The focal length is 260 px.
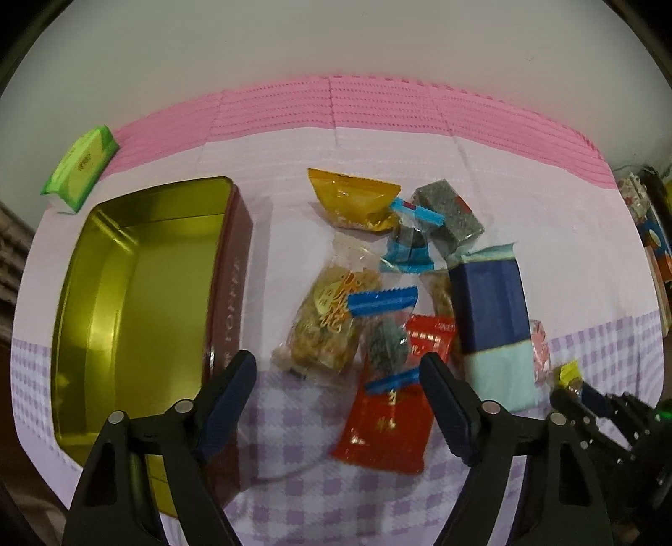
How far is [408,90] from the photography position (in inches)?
11.02

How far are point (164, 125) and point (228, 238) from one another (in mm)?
303

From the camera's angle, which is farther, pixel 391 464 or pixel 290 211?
pixel 290 211

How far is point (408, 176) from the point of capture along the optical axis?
0.730 ft

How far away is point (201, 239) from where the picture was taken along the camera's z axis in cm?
19.8

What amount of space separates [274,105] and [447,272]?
0.943 feet

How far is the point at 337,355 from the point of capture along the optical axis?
0.158m

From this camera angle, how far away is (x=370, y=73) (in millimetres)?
271

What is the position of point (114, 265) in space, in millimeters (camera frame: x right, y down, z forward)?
(-220, -19, 186)

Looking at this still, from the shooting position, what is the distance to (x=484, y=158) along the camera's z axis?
0.781ft

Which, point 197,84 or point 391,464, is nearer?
point 391,464

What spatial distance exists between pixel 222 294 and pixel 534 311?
242 millimetres

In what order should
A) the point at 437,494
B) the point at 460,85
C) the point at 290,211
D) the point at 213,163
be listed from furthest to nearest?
the point at 460,85 → the point at 213,163 → the point at 290,211 → the point at 437,494

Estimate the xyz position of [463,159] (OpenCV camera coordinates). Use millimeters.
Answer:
(140, -137, 235)

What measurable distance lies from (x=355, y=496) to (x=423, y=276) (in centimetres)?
17.1

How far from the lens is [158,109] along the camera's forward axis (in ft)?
0.934

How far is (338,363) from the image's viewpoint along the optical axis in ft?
0.516

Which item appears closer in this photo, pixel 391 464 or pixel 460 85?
pixel 391 464

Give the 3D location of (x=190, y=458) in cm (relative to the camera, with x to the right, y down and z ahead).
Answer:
(-3.8, 4.5, 4.8)

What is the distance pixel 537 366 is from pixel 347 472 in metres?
0.158

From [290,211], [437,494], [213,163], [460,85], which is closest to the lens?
[437,494]

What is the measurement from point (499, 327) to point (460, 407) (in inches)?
3.84

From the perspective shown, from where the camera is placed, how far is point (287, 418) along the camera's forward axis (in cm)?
15.5
